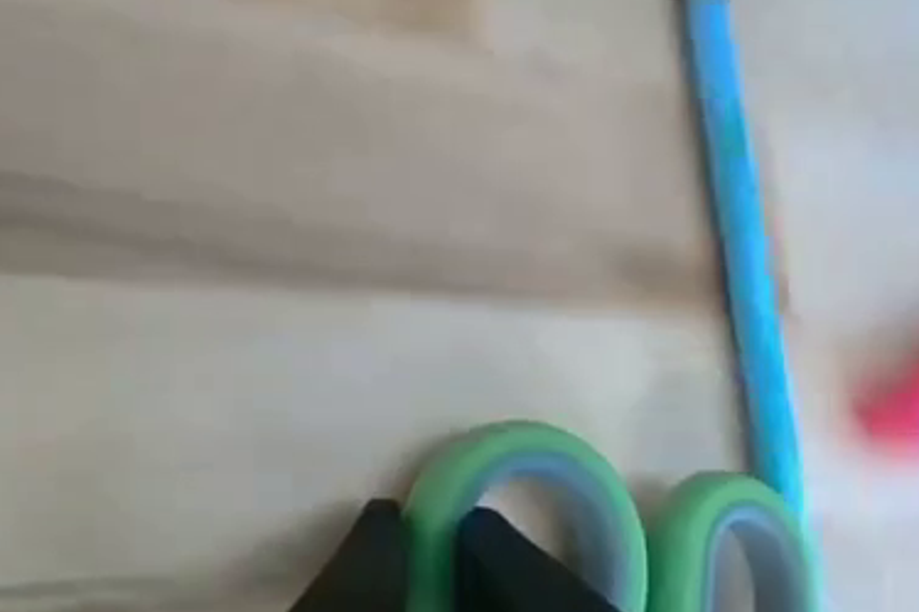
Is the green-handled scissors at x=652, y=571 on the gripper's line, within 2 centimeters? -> No.
